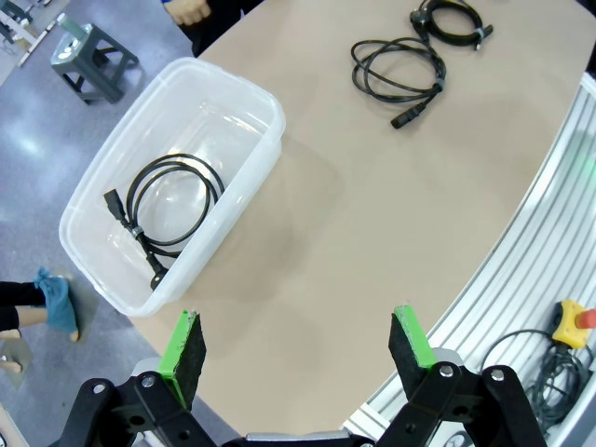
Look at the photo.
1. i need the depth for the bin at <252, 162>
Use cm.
39.3 cm
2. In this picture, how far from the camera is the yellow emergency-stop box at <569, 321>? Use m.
0.471 m
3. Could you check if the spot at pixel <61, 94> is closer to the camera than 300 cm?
yes
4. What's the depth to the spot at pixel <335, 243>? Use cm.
47.1 cm
